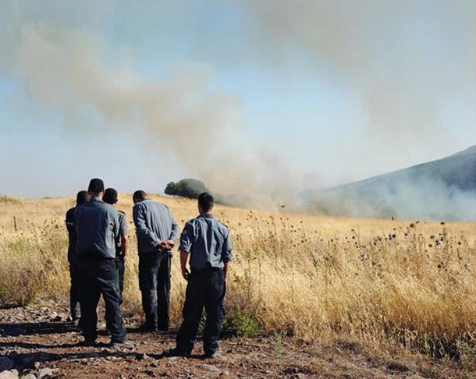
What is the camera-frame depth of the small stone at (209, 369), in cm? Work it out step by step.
Opposite edges: (201, 366), (220, 370)
Real span parallel to the image plane: about 18.9 cm
Span in pixels = sqrt((220 - 201)^2 + (370 - 366)^2) = 19 px
Focal length: about 510 px
Distance = focal length * real span / span in pixels = 510 * 18.9 / 19 = 507.3 cm
